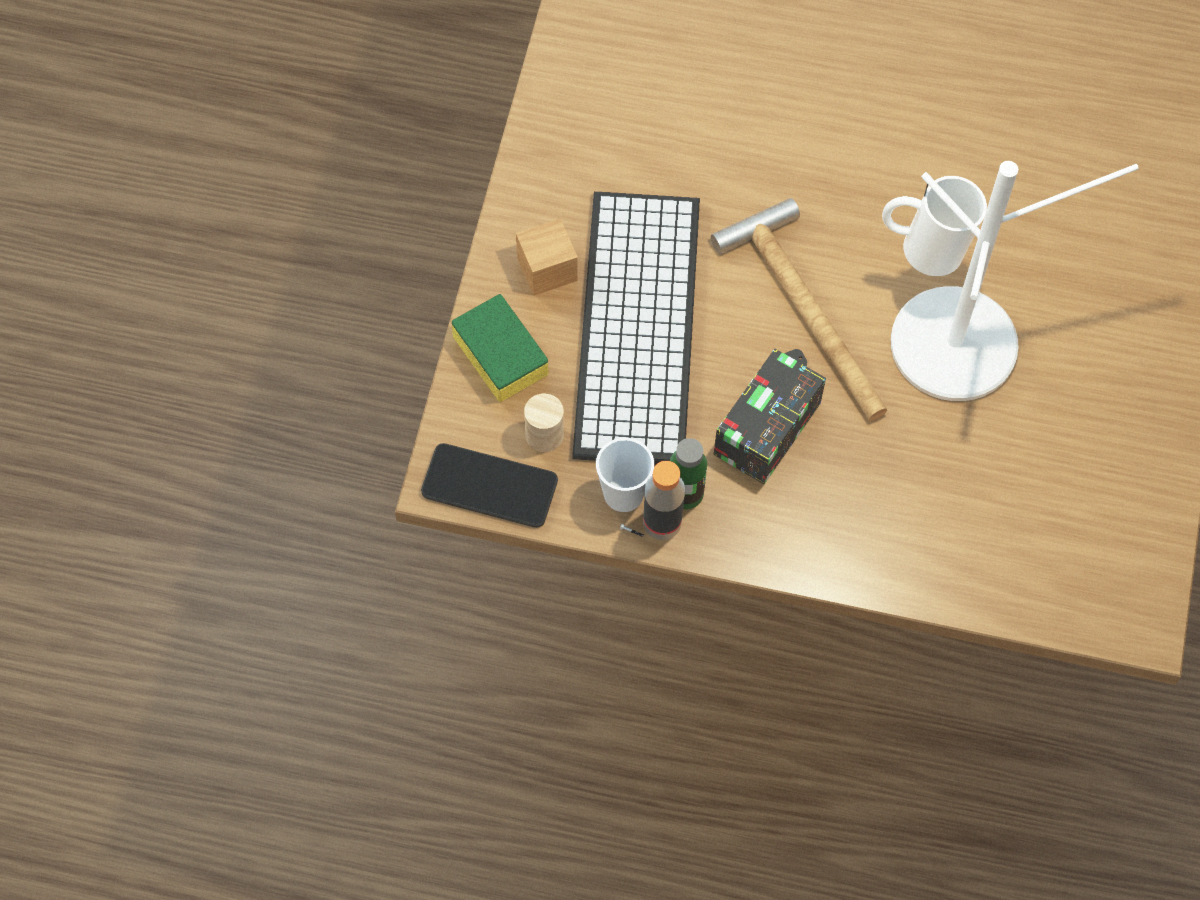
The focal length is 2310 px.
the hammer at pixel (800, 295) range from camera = 2.75 meters.
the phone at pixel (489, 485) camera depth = 2.66 meters.
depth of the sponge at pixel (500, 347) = 2.70 meters.
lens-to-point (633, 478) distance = 2.67 meters.
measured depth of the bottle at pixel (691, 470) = 2.58 meters.
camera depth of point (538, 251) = 2.74 meters.
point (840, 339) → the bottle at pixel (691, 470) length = 0.28 meters.
